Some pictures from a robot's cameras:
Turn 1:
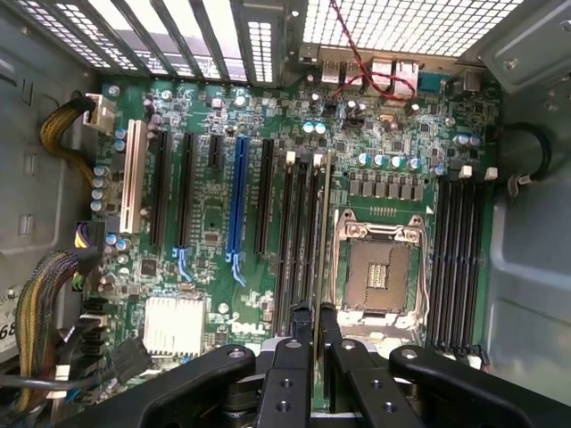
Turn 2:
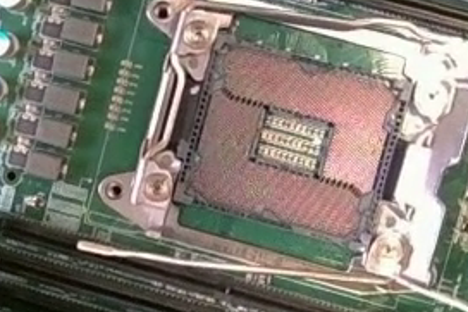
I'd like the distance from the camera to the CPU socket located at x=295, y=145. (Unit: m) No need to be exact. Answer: 0.20
